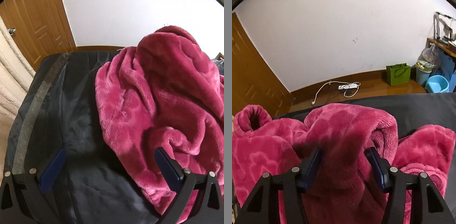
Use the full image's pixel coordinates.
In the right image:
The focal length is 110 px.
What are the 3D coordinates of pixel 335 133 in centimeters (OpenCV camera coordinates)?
(-0.8, 2.0, 9.9)

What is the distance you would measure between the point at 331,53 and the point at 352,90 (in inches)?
21.30

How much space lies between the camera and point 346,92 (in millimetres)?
1361

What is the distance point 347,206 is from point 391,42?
1.304 metres

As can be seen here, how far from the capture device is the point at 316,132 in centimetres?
11.3

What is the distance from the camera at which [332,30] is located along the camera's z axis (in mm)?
857

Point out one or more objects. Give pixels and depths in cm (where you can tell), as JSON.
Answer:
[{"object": "sleeve cuff", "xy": [251, 119]}, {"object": "pink fleece garment", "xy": [325, 138], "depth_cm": 10.3}]

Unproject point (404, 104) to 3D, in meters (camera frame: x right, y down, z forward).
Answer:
(0.134, -0.018, 0.211)

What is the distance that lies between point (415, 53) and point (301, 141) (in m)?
1.449

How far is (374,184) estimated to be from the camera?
75mm

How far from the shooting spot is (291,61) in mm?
1112

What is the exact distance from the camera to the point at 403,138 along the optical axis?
0.171 m

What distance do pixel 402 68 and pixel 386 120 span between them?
1252 millimetres

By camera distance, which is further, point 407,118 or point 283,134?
point 407,118

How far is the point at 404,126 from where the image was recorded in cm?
18.5

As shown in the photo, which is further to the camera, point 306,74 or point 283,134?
point 306,74

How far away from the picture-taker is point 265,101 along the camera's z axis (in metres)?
1.082

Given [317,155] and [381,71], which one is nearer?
[317,155]
